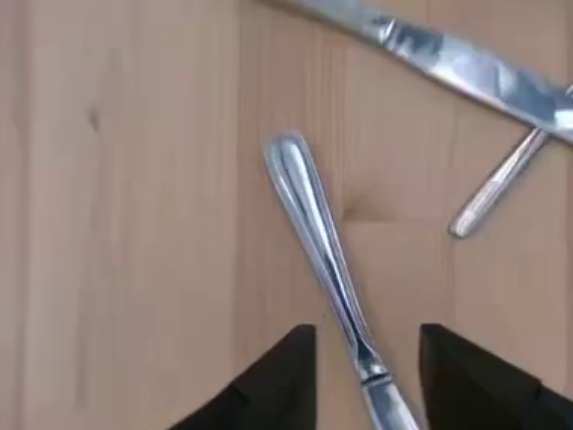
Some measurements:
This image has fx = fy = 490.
How far left/right, up/down and in/out from the fingertips is the shiny silver spoon near 486,196? 2.3 inches right, then 0.5 inches up, then 4.2 inches forward.
How far left/right, up/down and in/out from the fingertips is the shiny silver knife near 456,62? 1.8 inches right, then 2.5 inches up, then 5.0 inches forward.
